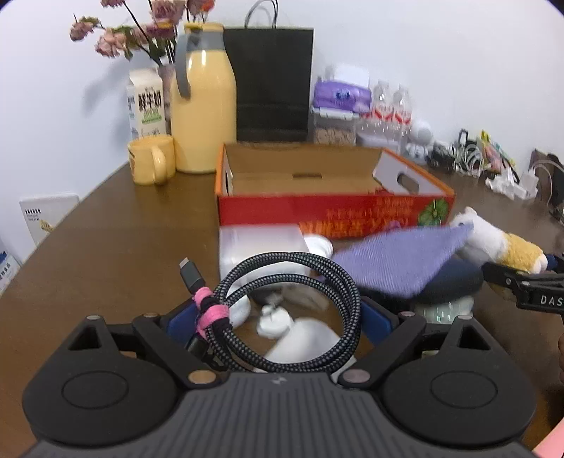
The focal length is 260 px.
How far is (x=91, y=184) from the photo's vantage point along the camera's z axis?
754mm

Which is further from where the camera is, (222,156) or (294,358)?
(222,156)

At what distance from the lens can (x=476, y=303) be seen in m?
0.237

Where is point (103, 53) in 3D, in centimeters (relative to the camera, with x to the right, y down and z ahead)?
(-37.2, -38.4, 35.6)

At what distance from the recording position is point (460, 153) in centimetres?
67.8

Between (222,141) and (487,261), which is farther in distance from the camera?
(222,141)

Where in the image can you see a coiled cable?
(289, 310)

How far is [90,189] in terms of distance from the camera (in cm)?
76.3

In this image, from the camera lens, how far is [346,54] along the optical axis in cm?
58.6

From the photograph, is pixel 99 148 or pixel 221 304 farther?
pixel 99 148

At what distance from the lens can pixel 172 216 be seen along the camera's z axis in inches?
14.19

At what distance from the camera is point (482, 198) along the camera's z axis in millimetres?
517

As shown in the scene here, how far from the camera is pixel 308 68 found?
0.516 metres

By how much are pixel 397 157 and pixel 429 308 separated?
36.0cm

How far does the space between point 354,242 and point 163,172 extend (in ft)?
1.103

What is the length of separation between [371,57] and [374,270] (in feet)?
2.236

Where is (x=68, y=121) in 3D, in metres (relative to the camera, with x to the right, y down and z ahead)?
(-0.726, -0.390, 0.616)

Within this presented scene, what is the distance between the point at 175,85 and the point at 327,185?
1.151 feet
